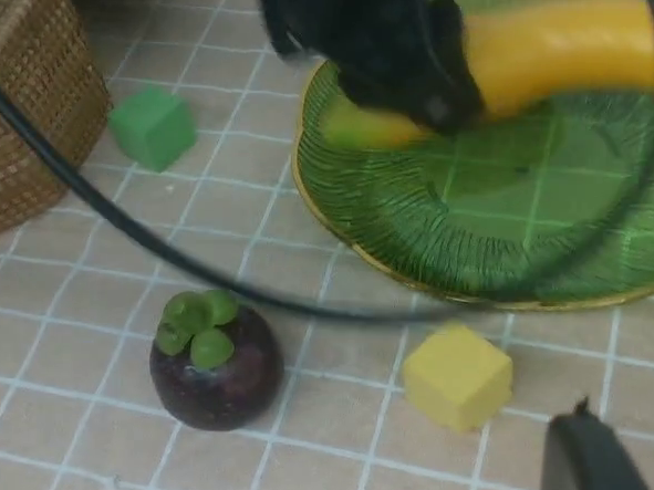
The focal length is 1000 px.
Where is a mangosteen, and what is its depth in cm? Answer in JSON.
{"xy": [218, 364], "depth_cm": 45.3}
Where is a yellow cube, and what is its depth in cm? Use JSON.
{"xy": [455, 367], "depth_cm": 44.8}
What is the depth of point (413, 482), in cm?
45.4
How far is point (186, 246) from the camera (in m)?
0.571
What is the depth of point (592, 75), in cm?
48.6
